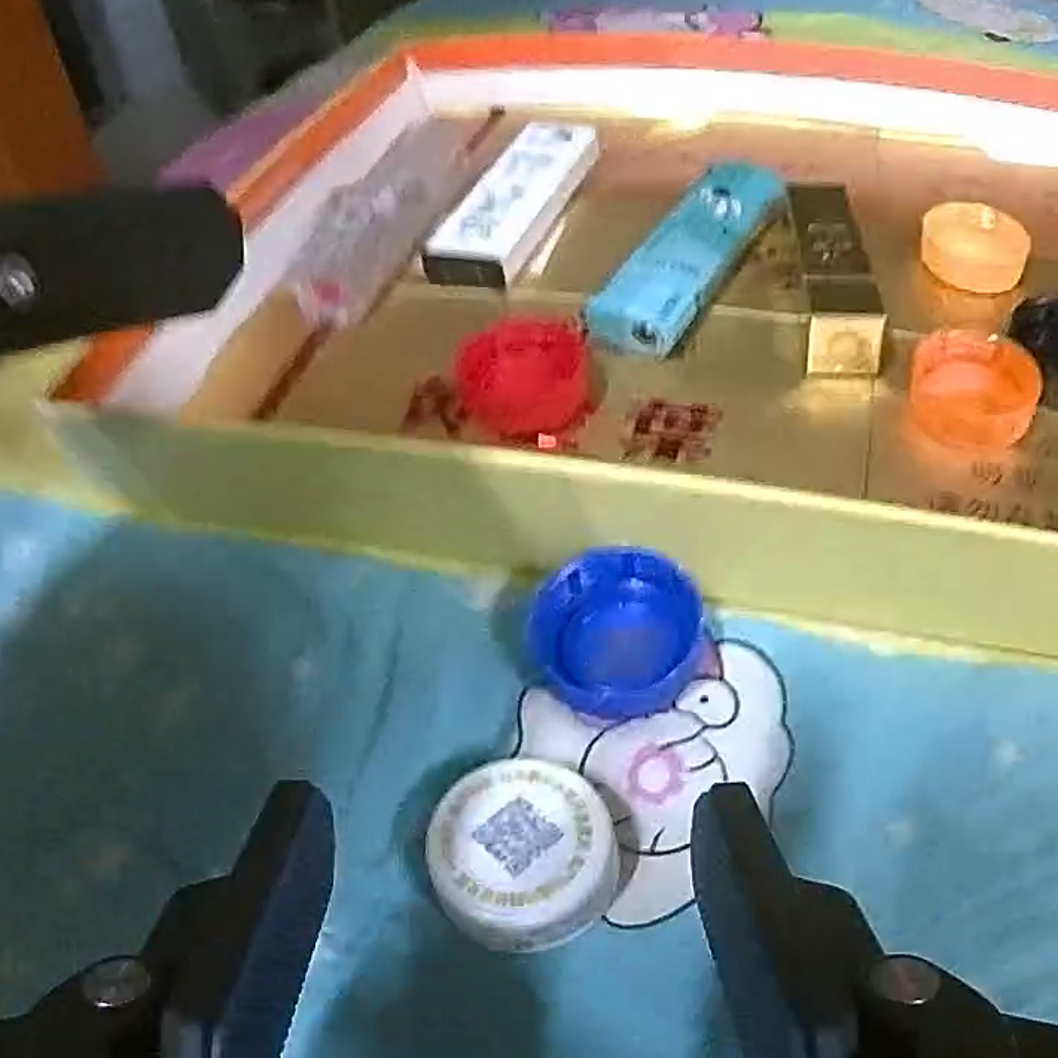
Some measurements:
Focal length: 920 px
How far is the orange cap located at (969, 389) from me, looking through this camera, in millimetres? About 185 millimetres
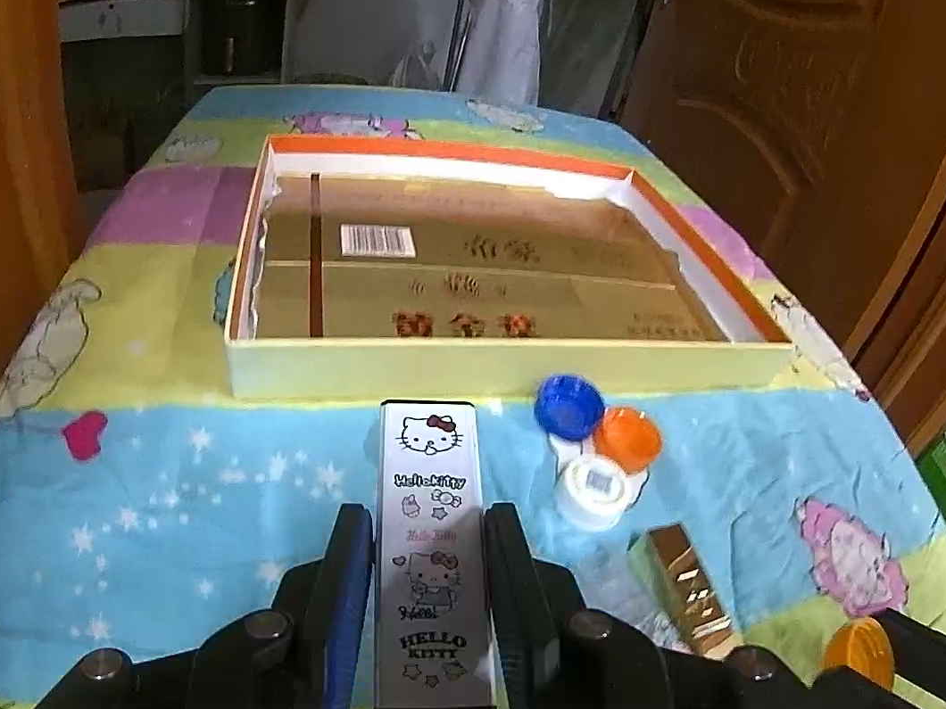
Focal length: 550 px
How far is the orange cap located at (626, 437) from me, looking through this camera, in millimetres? About 226 millimetres
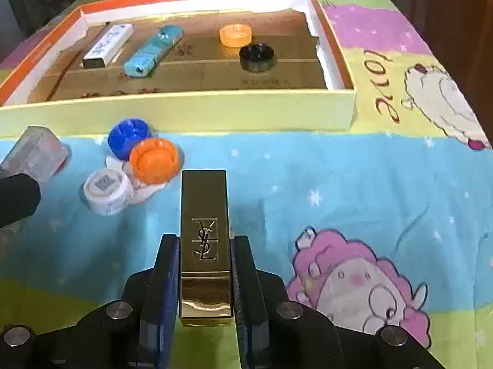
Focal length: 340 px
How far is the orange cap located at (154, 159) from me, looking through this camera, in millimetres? About 212 millimetres
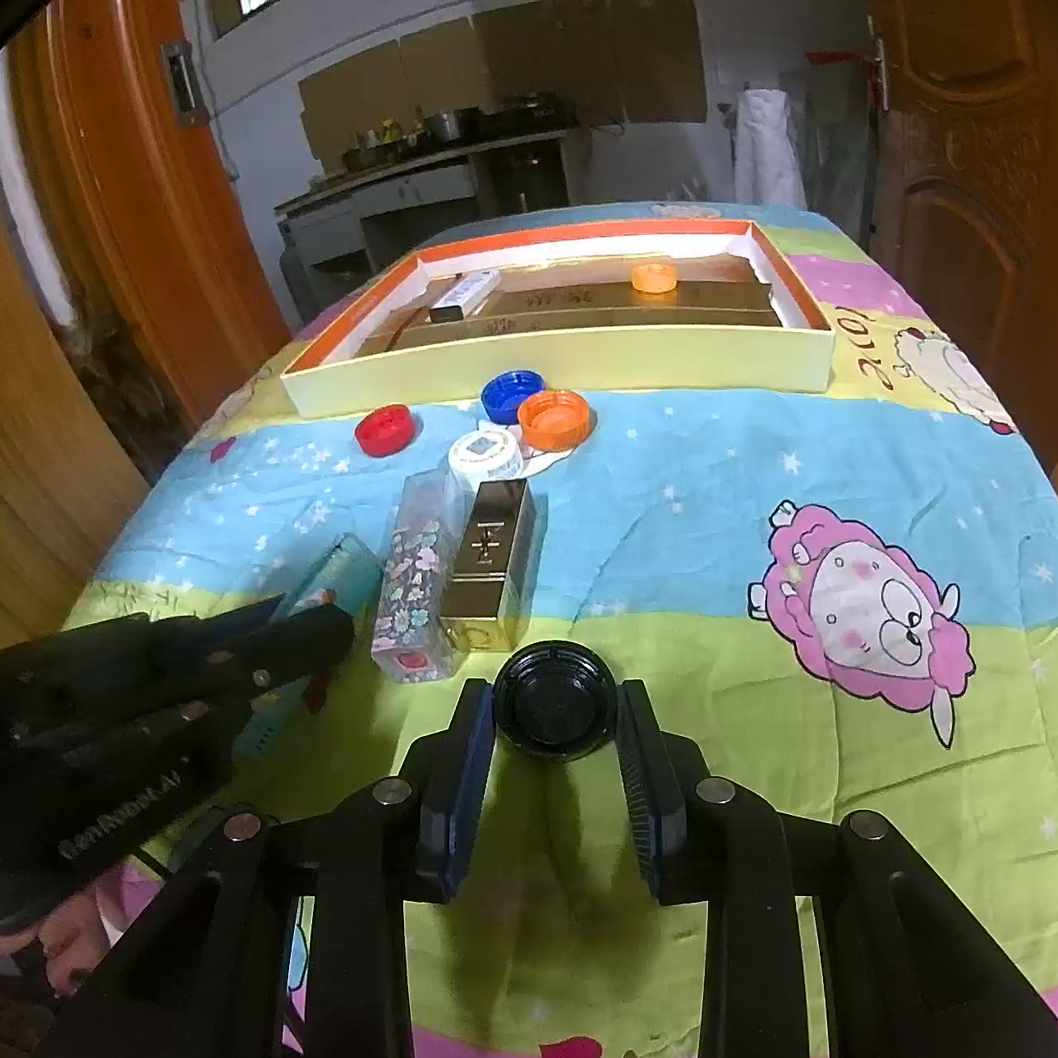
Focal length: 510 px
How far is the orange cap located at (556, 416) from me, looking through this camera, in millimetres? About 213 millimetres
